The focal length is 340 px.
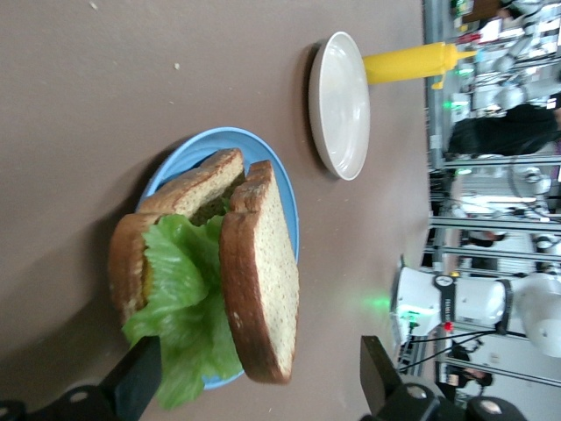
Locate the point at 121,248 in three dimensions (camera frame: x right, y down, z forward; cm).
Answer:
(-8.4, 1.8, 17.6)

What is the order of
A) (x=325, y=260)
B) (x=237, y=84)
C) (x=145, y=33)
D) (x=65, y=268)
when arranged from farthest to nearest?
(x=325, y=260)
(x=237, y=84)
(x=145, y=33)
(x=65, y=268)

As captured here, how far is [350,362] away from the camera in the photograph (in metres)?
0.62

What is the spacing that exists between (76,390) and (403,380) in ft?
0.35

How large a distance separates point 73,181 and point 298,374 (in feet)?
1.19

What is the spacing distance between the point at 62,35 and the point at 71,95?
3.1 centimetres

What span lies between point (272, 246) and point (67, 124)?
0.431 feet

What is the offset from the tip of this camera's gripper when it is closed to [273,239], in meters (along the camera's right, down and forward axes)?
(0.005, -0.047, 0.036)

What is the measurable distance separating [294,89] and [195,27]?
165 millimetres

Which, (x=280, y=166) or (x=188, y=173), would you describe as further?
(x=280, y=166)

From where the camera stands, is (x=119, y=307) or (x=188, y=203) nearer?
(x=119, y=307)

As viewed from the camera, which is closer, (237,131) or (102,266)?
(102,266)

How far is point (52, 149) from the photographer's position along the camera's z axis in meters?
0.18

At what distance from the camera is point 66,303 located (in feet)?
0.61

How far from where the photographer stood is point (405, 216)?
1093 millimetres

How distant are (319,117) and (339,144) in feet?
0.37

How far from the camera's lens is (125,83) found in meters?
0.21

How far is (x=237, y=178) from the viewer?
255 mm

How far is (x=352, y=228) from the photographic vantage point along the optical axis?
618 mm

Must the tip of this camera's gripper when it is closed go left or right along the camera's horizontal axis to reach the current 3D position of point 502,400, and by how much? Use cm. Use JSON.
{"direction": "right", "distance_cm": 7.3}

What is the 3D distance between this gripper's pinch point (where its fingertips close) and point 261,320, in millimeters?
11

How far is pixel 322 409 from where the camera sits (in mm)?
512

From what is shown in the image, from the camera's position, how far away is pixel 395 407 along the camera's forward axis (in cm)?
9.7

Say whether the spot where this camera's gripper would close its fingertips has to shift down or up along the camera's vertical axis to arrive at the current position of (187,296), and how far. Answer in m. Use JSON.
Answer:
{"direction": "up", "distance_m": 0.019}

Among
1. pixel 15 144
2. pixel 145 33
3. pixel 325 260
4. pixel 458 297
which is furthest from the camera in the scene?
pixel 458 297

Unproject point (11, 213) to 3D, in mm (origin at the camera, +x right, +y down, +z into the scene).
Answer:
(-132, 0, 163)

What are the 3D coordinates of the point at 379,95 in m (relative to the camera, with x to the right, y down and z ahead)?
(0.218, -0.268, 0.762)
